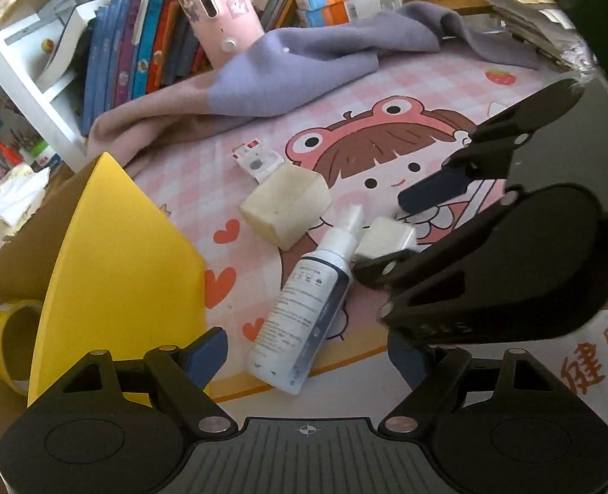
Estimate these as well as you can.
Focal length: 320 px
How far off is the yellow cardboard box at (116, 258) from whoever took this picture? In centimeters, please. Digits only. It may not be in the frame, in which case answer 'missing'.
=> 13.8
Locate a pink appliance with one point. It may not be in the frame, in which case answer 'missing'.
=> (219, 10)
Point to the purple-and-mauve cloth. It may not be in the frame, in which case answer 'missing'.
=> (300, 71)
